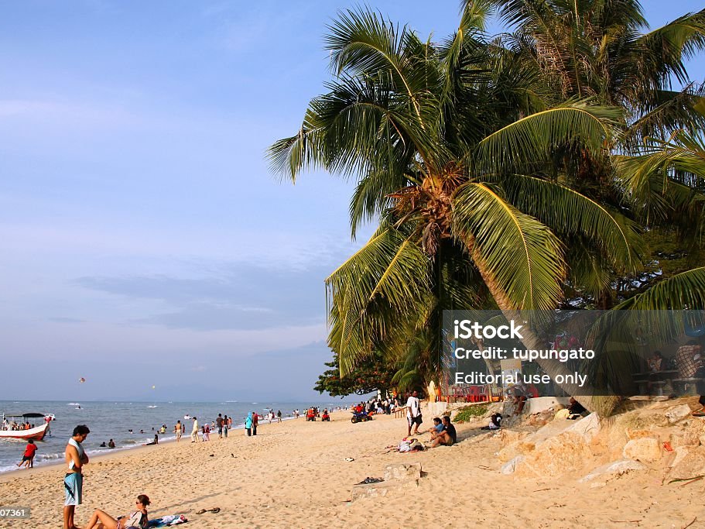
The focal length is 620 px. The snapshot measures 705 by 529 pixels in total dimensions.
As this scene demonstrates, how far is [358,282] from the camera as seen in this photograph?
9563 mm

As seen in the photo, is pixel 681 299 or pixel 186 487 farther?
pixel 186 487

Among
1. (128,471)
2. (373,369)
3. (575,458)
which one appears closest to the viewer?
(575,458)

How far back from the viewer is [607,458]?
871 cm

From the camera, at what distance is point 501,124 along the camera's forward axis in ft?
36.9

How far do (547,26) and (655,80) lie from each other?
2834 mm

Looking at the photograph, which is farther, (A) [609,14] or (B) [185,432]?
(B) [185,432]

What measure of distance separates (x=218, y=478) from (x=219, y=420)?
17.9 meters

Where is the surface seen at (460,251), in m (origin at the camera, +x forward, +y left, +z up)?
(10.95, -1.94, 0.23)

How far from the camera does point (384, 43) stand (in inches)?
400

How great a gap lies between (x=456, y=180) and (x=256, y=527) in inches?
239

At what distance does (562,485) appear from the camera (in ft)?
28.1

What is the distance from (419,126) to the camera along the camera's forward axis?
10.0 metres

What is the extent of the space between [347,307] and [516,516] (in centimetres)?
375

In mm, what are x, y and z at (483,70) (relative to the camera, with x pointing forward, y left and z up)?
(10611, -2264, 3359)

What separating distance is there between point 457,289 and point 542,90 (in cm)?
494

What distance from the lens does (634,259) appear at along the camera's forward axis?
9032 mm

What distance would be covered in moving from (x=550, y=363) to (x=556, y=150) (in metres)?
3.97

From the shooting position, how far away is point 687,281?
7567 millimetres

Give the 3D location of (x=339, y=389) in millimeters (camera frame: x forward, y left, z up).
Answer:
(41621, 877, -8410)

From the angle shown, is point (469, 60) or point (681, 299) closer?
point (681, 299)

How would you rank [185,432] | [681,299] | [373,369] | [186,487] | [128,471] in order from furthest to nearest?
[185,432] → [373,369] → [128,471] → [186,487] → [681,299]

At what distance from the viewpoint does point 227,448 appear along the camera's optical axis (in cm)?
2393
